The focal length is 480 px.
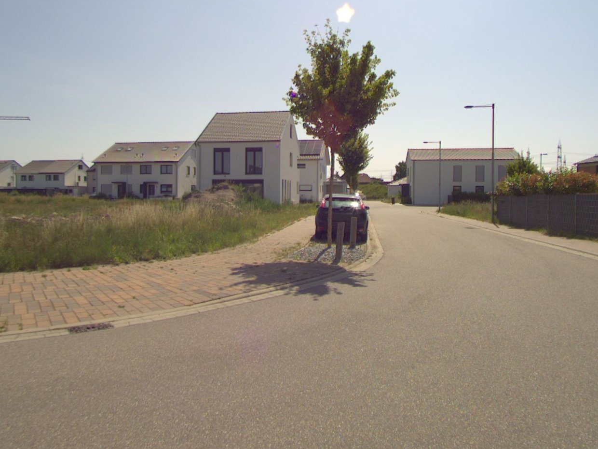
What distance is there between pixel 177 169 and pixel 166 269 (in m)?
63.6

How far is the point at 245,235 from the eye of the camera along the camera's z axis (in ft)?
47.6

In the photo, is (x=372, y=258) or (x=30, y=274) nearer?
(x=30, y=274)

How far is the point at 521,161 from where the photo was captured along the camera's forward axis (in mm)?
54658

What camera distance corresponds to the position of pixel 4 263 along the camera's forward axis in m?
8.56

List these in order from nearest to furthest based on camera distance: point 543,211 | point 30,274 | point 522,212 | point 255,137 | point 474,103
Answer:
point 30,274 → point 543,211 → point 522,212 → point 474,103 → point 255,137

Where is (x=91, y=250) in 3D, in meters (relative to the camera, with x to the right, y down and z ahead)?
(-4.26, 0.51, 9.53)

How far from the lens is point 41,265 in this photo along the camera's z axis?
8835 millimetres

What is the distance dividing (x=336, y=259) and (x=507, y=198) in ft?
60.4

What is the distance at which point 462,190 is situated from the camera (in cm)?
6444

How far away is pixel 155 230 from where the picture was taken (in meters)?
12.4

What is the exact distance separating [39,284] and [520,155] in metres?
56.2

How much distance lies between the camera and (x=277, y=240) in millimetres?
14640

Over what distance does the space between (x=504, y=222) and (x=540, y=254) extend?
13.8 m

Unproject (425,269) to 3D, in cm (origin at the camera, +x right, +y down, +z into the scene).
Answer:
(255, 87, 1008)

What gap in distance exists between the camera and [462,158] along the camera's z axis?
66669 millimetres

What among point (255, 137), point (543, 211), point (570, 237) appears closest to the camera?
point (570, 237)

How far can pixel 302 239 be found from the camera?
1513cm

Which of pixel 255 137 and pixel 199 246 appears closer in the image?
pixel 199 246

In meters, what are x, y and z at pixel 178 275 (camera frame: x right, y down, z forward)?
(-2.22, 0.90, 8.71)

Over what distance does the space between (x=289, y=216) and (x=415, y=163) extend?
45.7m

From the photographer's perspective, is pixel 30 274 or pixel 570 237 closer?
pixel 30 274

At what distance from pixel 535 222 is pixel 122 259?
61.5 ft
